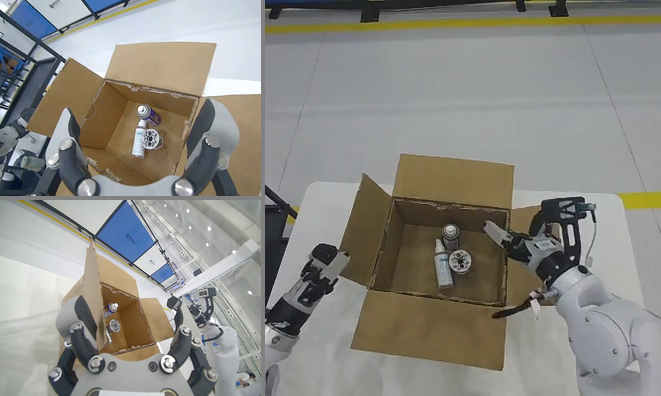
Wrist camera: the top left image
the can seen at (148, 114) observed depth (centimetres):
35.9
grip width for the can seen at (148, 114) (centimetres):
4.1
